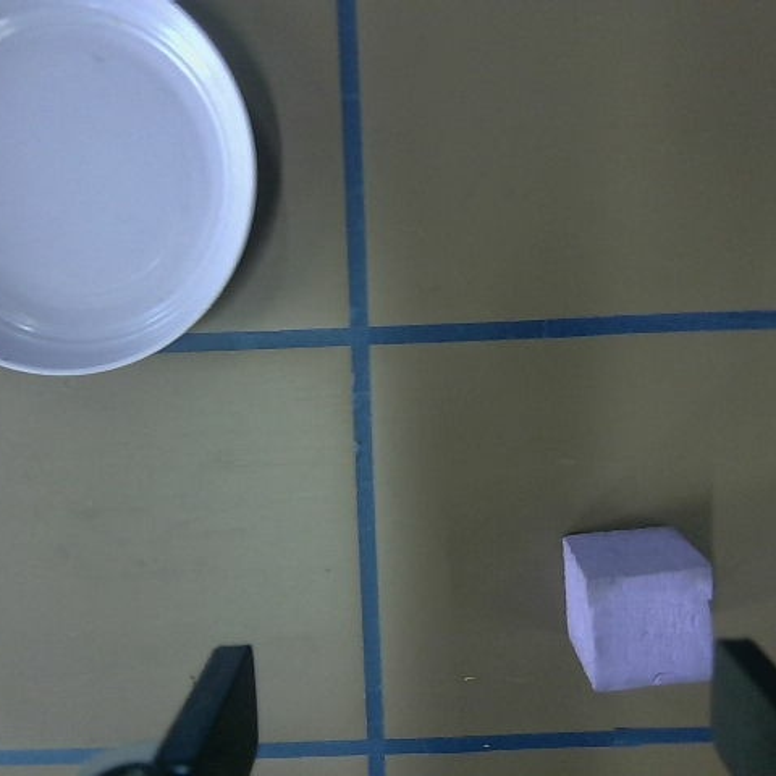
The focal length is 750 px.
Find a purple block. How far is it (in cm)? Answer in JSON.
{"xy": [639, 586], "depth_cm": 35.5}
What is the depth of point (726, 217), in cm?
38.7
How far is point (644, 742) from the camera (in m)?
0.43
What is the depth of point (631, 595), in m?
0.36
